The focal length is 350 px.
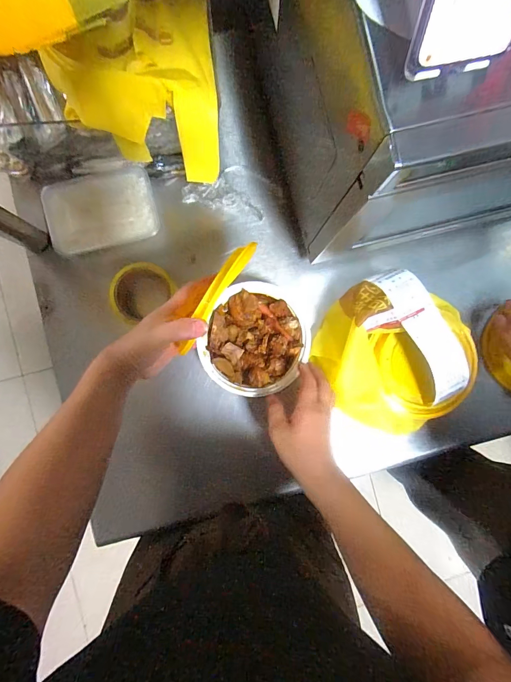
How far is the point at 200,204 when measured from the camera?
58.1 centimetres

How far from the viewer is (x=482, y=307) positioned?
0.606 metres

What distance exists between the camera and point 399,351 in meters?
0.524

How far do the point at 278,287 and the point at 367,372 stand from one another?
20.6 centimetres

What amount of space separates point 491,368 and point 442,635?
1.364 feet

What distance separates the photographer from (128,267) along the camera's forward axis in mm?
521

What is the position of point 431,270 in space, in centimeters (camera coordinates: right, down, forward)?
(29.5, -11.7, 58.2)

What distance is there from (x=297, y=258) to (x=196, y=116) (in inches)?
10.18

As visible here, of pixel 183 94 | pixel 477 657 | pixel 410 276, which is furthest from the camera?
pixel 410 276

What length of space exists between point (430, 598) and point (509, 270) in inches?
20.88

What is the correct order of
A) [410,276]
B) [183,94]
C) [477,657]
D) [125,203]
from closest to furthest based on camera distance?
[477,657]
[183,94]
[410,276]
[125,203]

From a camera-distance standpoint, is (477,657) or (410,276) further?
(410,276)

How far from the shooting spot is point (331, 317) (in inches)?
21.93

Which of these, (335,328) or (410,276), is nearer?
(410,276)

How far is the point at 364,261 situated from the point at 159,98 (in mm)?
377

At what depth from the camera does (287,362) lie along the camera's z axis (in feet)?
1.746

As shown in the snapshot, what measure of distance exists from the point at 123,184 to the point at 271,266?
0.869 ft

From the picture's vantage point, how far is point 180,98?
1.369ft

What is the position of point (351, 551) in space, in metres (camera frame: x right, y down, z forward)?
(0.109, 0.237, 0.393)

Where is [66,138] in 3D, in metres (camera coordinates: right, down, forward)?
(-0.260, -0.279, 0.480)

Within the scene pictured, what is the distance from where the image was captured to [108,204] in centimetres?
53.3

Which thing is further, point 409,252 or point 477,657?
point 409,252

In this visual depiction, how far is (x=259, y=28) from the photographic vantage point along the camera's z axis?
1.540ft
